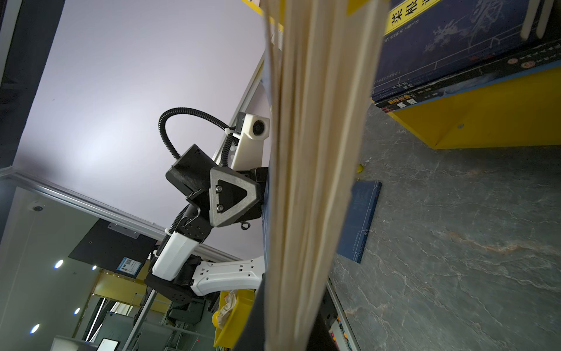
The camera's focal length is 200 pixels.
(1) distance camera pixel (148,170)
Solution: around 69.3cm
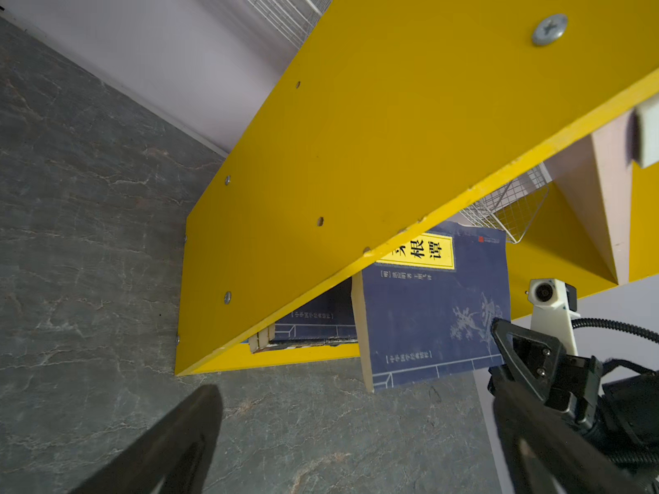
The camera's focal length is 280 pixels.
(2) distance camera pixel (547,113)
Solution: around 9.0cm
